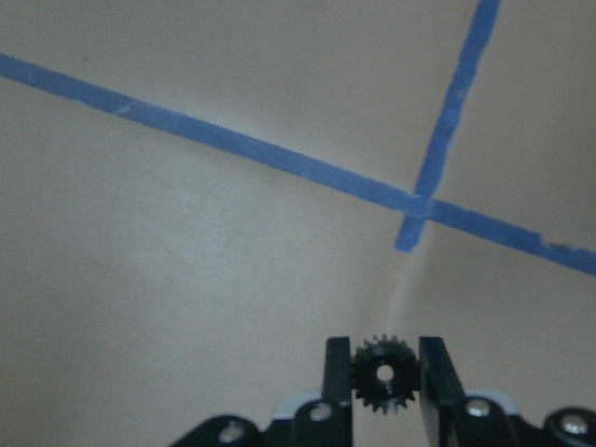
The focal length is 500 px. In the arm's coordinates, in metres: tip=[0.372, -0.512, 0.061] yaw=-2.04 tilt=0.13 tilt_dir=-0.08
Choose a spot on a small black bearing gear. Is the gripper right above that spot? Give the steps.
Small black bearing gear: at (386, 387)
Where the gripper would land: (383, 366)
Offset right in the image ~ 0.001 m
Offset up in the image ~ -0.006 m
Image right, in the arm's axes = (cos(yaw), sin(yaw)) = (cos(-2.04), sin(-2.04)) = (-0.452, -0.892)
Image up, in the arm's axes = (-sin(yaw), cos(yaw)) = (0.892, -0.452)
Move = offset right * image right + offset up * image up = 0.001 * (-0.452, -0.892) + (-0.006) * (0.892, -0.452) = (-0.006, 0.002) m
Target = tip + move = (0.372, -0.512) + (-0.006, 0.002) = (0.366, -0.510) m
Length of the move = sqrt((-0.006)**2 + 0.002**2) = 0.006 m
Lined up (within 0.02 m)? 0.006 < 0.02, so yes
